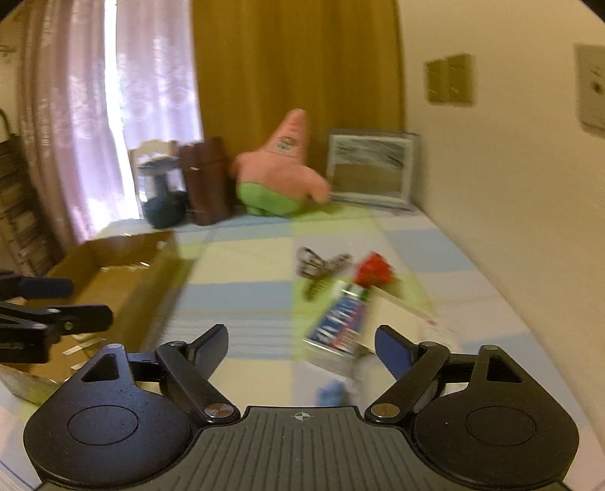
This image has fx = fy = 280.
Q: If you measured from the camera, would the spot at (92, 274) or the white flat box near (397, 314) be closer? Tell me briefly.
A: The nearer one is the white flat box near (397, 314).
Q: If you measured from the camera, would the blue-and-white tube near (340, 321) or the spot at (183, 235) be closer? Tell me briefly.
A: The nearer one is the blue-and-white tube near (340, 321).
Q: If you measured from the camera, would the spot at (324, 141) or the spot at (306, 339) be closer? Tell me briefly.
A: The nearer one is the spot at (306, 339).
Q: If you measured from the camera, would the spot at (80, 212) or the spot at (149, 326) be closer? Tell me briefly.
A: The nearer one is the spot at (149, 326).
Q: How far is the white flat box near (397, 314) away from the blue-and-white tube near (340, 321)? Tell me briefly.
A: That's roughly 6.7cm.
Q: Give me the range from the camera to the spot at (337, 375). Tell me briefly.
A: Roughly 25.8cm from the viewpoint.
